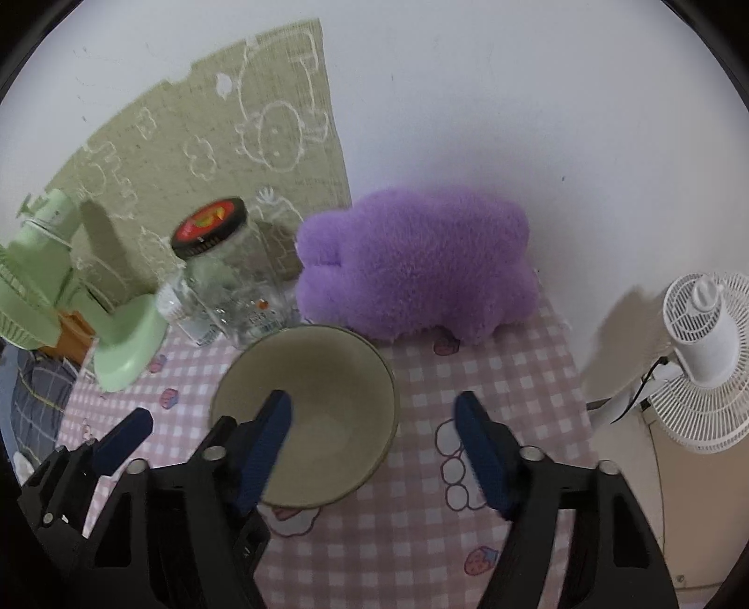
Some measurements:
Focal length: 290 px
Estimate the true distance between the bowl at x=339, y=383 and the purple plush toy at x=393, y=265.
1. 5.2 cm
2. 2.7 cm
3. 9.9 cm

3.

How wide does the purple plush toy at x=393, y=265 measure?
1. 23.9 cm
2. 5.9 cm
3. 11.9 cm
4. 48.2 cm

3.

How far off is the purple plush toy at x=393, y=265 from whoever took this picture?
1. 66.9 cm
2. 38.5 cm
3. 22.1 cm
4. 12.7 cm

3.

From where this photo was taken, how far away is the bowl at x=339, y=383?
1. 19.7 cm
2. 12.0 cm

1.

